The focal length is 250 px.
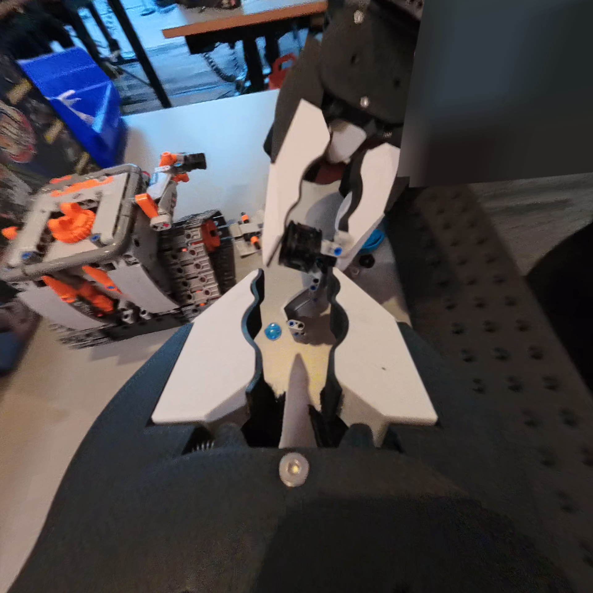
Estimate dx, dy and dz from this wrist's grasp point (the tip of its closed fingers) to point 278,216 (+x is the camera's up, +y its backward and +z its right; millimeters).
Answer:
(36, -8, -12)

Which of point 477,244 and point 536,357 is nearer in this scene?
point 536,357

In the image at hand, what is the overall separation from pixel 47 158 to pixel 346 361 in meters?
0.439

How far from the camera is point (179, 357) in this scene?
0.258ft

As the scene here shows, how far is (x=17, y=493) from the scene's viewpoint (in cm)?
20.1

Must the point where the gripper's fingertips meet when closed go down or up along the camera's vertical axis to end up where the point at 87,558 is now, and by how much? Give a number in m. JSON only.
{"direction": "down", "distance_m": 0.056}

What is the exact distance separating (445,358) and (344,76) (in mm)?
201

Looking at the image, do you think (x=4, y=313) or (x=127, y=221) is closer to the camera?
(x=127, y=221)

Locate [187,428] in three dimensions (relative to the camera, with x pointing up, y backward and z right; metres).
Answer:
(-0.032, -0.060, -0.026)

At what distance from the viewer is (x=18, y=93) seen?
0.922ft

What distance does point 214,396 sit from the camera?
67 mm

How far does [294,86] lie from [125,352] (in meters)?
0.268

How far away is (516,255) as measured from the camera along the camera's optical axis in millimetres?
1100

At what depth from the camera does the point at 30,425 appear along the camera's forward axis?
226mm

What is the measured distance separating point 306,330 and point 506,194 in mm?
1590

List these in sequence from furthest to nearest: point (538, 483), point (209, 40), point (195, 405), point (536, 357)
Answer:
point (209, 40)
point (536, 357)
point (538, 483)
point (195, 405)

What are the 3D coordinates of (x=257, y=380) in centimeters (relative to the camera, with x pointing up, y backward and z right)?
(-2.4, -7.2, -1.1)

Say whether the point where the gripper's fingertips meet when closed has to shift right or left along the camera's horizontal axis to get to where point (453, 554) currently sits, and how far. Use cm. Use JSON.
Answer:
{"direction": "right", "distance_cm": 2.5}

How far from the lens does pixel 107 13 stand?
112.26 inches

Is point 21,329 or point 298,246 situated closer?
point 298,246

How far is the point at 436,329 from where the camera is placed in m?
0.202

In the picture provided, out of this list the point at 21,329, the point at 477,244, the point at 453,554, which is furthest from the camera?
the point at 21,329

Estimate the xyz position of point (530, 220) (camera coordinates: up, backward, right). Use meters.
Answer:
(0.359, -1.179, 1.108)

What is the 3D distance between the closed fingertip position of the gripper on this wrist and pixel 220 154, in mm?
349

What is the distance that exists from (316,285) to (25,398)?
299 mm

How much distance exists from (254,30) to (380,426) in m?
1.697

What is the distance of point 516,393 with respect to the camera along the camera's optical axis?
17.1cm
